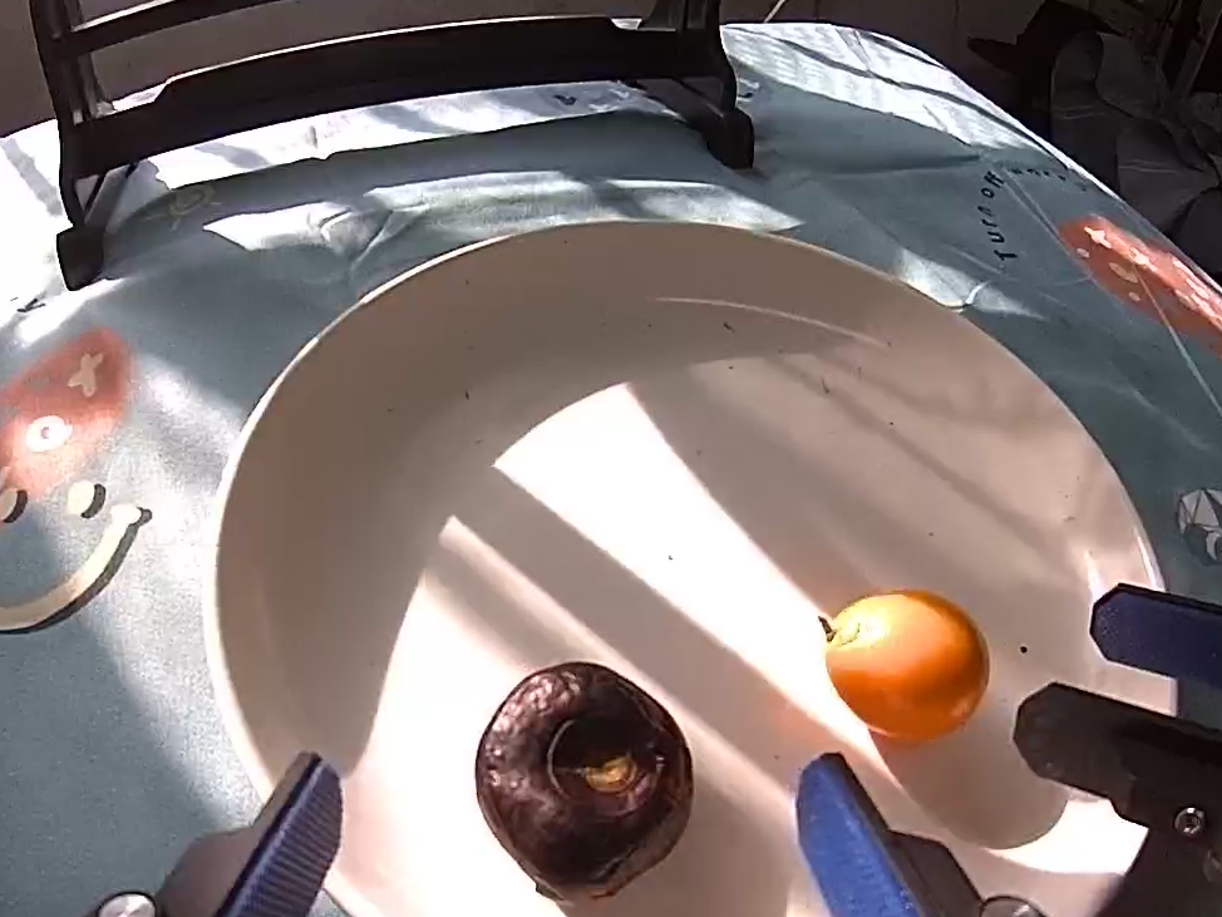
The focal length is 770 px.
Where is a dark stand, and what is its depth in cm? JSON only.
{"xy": [674, 55], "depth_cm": 37.3}
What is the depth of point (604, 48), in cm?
36.2
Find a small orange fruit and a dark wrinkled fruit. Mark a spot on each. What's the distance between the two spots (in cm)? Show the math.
Small orange fruit: at (903, 655), depth ≈ 15.4 cm
Dark wrinkled fruit: at (582, 769), depth ≈ 14.5 cm
Gap across the image ≈ 7.2 cm
Depth gap = 15.4 - 14.5 = 0.9 cm
Total distance = √(gap across the image² + depth gap²) = √(7.2² + 0.9²) = 7.3 cm
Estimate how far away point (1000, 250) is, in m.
0.322
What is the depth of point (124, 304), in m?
0.265
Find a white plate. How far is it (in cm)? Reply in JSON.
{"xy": [631, 445], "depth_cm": 22.9}
